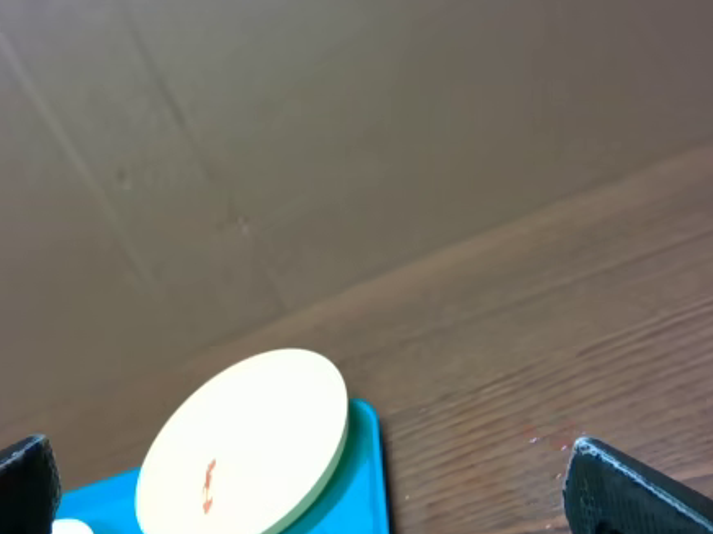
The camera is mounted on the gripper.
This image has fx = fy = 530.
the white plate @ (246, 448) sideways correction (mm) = left by 53
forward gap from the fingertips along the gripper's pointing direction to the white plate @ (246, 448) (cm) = 26
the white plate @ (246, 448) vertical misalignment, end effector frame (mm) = down by 240
